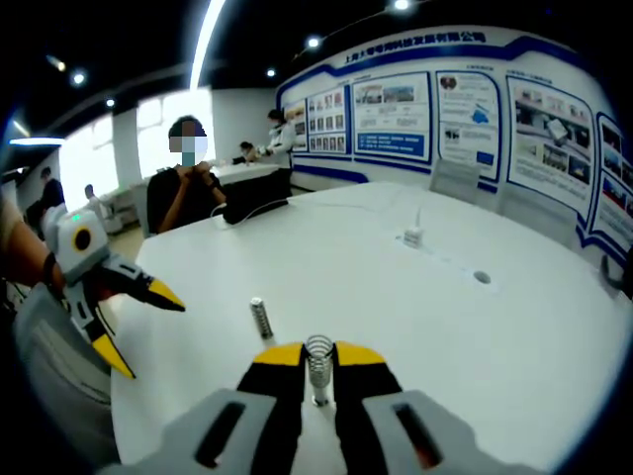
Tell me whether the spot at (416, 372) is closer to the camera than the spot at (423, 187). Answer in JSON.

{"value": true}

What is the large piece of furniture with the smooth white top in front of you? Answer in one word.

Table

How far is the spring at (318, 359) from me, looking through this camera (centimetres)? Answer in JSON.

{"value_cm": 11}

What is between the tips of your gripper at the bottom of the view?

A coiled metal spring is between your gripper's fingertips.

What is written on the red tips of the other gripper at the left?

Its tips are yellow, not red, with no visible writing.

